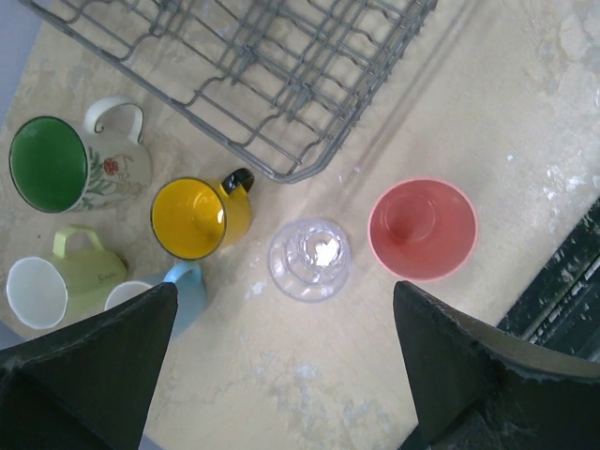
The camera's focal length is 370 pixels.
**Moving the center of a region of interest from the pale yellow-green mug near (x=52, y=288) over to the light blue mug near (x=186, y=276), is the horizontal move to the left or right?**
right

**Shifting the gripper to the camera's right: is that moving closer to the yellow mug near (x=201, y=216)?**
no

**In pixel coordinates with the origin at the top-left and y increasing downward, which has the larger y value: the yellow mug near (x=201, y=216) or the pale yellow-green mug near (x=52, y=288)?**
the pale yellow-green mug

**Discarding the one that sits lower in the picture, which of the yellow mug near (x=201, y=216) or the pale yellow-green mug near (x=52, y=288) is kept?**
the yellow mug

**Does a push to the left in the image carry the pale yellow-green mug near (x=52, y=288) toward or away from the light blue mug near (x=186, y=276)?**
away from

